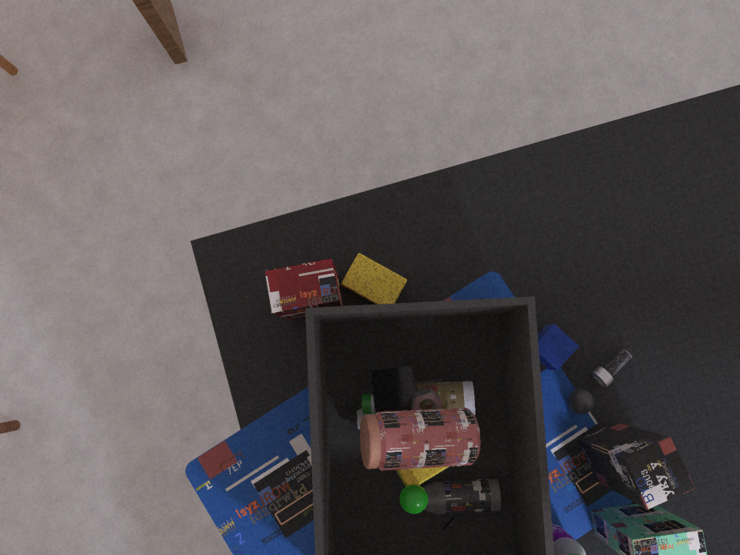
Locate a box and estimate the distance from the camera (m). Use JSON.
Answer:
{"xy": [647, 531], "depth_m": 0.958}

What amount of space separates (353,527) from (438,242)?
0.471 meters

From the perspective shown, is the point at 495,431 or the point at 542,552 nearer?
the point at 542,552

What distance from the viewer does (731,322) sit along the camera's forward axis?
1.140m

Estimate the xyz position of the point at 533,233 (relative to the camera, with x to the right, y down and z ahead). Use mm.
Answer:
(267, -71, 1155)

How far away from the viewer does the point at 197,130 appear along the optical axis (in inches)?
80.55

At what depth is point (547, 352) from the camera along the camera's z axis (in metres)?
1.083

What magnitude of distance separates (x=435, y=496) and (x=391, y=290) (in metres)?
0.319

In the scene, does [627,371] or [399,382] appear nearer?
[399,382]

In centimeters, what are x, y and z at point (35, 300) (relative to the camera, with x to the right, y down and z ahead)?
(-94.5, 6.4, 199.3)

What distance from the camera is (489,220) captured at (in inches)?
45.57

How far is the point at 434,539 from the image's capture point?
3.607 feet

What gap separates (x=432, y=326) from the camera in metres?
1.135

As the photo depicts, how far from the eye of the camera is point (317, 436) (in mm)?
903

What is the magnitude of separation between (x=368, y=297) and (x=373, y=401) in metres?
0.168

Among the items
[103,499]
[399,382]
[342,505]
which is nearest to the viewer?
[399,382]

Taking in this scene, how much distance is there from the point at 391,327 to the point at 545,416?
11.07 inches

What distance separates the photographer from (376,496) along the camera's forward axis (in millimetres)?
1106

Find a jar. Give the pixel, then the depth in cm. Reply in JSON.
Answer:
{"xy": [419, 438], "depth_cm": 90.7}
